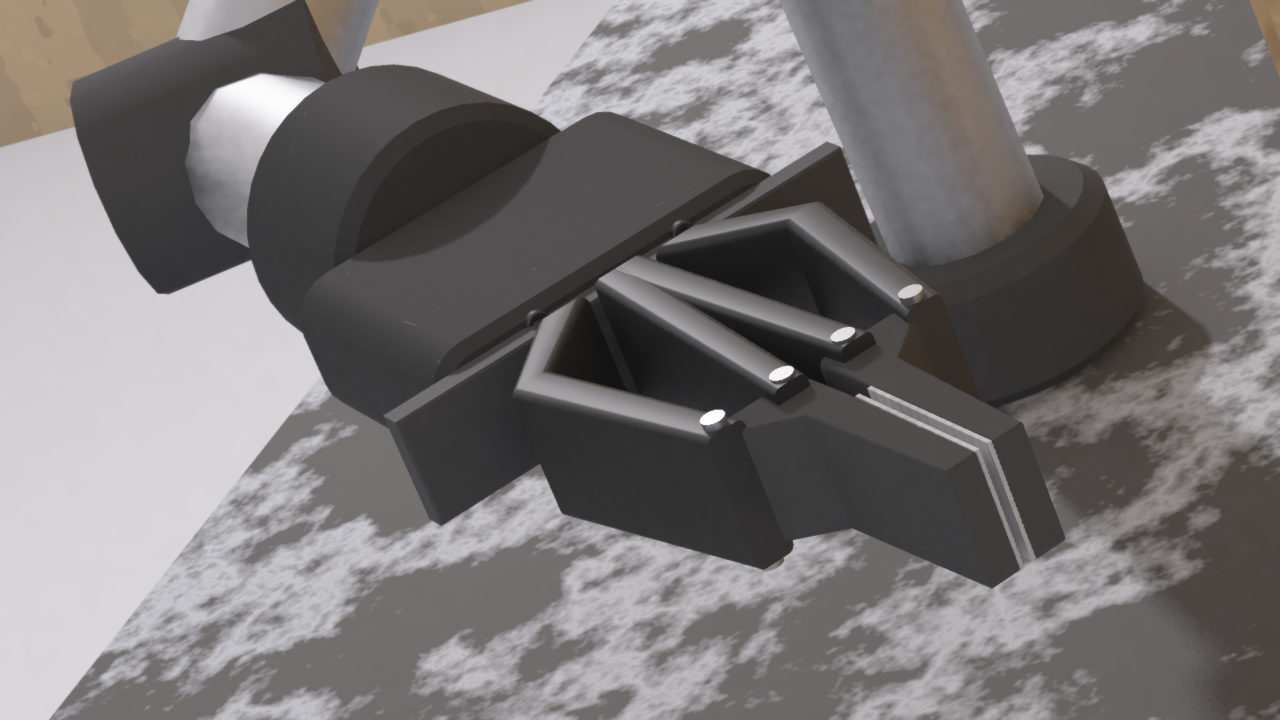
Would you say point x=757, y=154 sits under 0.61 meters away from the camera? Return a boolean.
false
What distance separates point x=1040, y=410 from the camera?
approx. 1.07 meters
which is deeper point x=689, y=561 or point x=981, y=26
point x=981, y=26
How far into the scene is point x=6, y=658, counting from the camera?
approx. 3.04 meters
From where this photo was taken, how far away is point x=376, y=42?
approx. 3.79 meters
